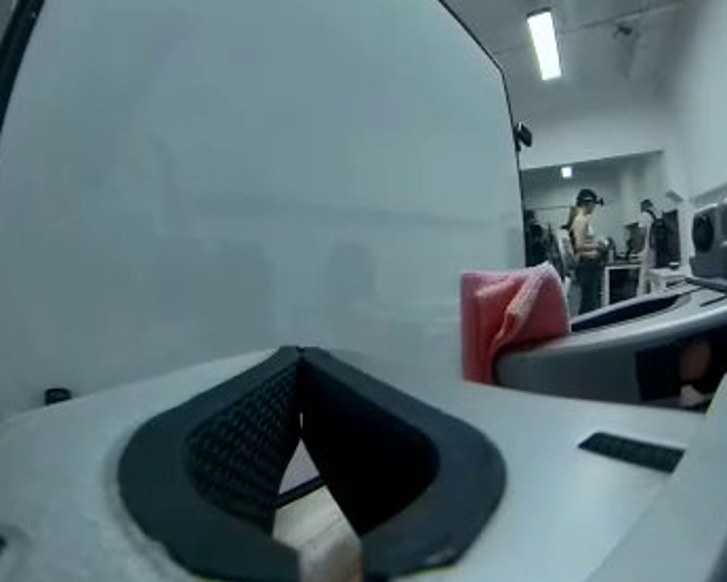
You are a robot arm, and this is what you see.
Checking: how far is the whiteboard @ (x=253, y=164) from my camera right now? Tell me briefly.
The whiteboard @ (x=253, y=164) lies at roughly 26.1 centimetres from the camera.
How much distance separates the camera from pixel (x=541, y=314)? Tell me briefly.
Pixel (x=541, y=314) is at a depth of 13.8 centimetres.
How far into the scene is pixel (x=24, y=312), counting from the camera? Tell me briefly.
The camera is separated from pixel (x=24, y=312) by 14.4 centimetres.
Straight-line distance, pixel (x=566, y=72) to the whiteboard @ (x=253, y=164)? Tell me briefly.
The distance from pixel (x=566, y=72) to the whiteboard @ (x=253, y=164) is 464.0 centimetres.
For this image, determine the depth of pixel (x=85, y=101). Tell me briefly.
Judging by eye, pixel (x=85, y=101) is 14.3 centimetres from the camera.
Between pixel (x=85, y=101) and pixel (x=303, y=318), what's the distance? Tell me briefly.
The distance of pixel (x=85, y=101) from pixel (x=303, y=318) is about 27.7 centimetres.
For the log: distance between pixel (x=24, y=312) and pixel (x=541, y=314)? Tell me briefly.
The 3D distance between pixel (x=24, y=312) and pixel (x=541, y=314) comes to 29.3 centimetres.
